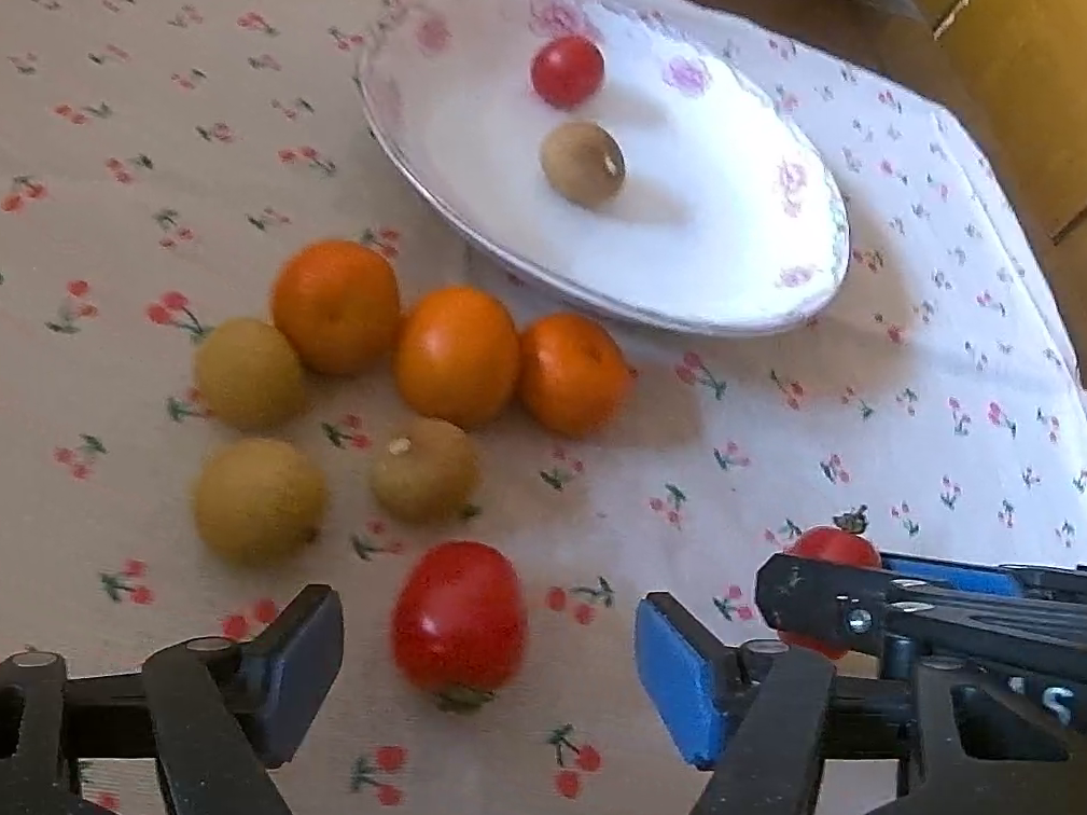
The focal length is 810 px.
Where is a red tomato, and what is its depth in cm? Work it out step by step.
Location: (459, 620)
Edges: (458, 541), (458, 709)
Size in pixels = 709 - 541 = 168 px
Actual size ≈ 3.7 cm
Depth = focal length * actual size / size in pixels = 810 * 3.7 / 168 = 17.8 cm
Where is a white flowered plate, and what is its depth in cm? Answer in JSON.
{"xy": [723, 236], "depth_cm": 28.4}
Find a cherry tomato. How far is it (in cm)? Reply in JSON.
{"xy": [819, 538], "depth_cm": 19.3}
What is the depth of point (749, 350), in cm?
26.5
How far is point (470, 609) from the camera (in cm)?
16.4
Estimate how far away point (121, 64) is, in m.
0.245
